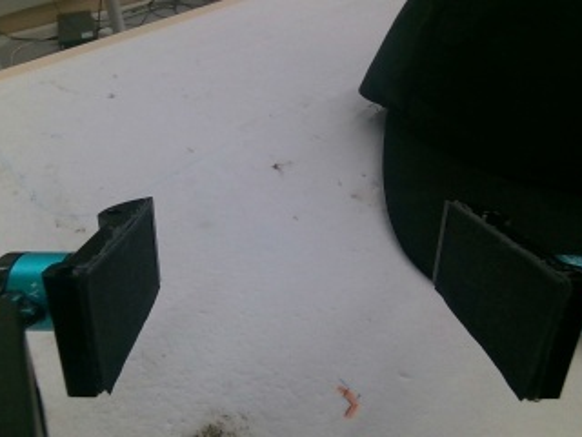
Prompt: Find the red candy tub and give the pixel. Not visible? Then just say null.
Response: null

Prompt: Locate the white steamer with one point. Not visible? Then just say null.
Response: null

